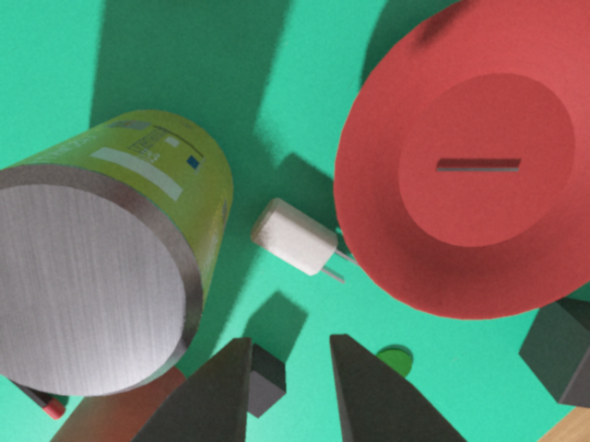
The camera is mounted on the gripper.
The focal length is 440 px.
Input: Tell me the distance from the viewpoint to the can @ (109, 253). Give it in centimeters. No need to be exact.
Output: ~12cm
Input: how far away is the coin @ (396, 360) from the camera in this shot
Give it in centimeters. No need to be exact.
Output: ~27cm
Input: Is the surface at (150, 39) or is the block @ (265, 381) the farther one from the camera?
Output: The block @ (265, 381)
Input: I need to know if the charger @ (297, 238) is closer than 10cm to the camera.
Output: No
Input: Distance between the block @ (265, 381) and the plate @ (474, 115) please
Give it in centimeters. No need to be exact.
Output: ~17cm
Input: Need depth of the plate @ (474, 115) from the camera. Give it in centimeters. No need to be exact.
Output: ~21cm
